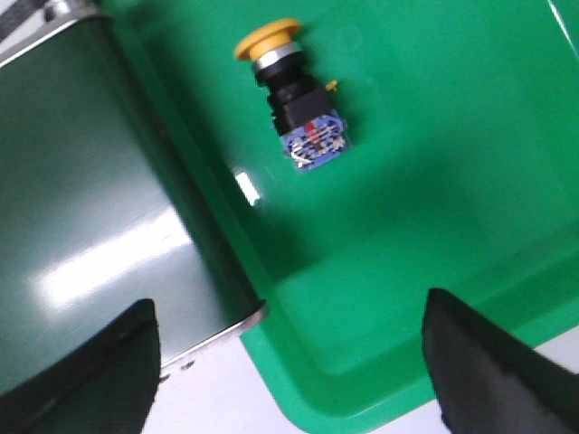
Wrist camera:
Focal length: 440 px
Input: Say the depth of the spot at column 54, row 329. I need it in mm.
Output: ~205 millimetres
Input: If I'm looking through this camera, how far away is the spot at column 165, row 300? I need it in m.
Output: ~0.20 metres
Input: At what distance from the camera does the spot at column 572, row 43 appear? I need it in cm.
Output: ~25 centimetres
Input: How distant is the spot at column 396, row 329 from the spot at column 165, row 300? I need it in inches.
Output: ~5 inches
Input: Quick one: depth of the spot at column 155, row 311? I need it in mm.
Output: ~107 millimetres
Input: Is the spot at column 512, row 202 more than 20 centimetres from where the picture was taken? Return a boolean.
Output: true
